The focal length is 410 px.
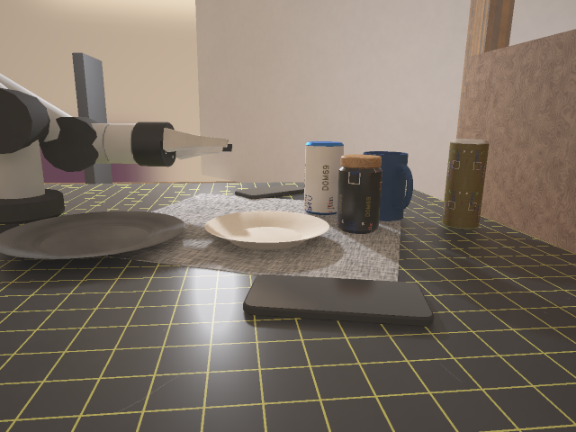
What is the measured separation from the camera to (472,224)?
61.9cm

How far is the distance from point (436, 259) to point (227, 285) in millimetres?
254

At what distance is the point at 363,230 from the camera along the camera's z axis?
589 millimetres

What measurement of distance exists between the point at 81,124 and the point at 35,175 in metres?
0.119

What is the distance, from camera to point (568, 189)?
29.76 inches

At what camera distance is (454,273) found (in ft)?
1.484

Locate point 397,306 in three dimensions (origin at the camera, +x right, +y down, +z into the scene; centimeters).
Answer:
(9.3, 7.7, 35.1)

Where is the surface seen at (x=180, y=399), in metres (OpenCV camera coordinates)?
(-0.064, 0.109, 0.243)

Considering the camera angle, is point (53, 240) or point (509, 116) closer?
point (53, 240)

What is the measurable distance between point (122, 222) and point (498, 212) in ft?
2.652

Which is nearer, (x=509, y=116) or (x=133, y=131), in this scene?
(x=133, y=131)

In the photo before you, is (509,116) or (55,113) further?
(509,116)

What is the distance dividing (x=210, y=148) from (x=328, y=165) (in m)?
0.230

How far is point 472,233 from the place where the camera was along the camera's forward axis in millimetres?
611

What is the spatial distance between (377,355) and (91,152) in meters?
0.638

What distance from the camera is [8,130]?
604mm

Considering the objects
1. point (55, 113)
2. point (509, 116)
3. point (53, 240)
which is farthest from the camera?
point (509, 116)

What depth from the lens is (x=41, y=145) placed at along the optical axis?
27.78 inches

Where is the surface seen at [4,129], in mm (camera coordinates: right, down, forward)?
(-421, -129, 602)

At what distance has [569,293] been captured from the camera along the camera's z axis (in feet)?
1.323

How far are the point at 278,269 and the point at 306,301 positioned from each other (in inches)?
3.96

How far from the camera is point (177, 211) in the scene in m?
0.718

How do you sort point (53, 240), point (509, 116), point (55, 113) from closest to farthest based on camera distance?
point (53, 240) → point (55, 113) → point (509, 116)
